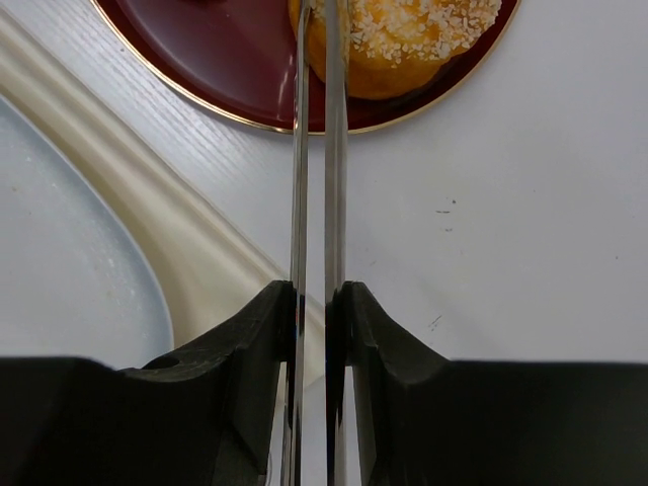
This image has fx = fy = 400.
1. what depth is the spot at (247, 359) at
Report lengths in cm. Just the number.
8.1
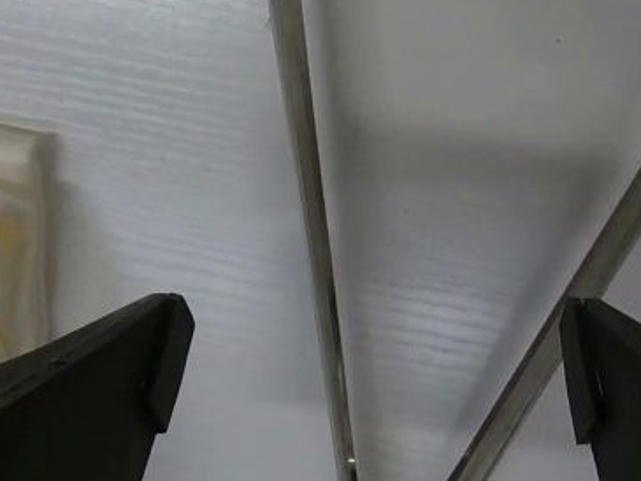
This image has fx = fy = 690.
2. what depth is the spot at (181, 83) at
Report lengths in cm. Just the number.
18.6
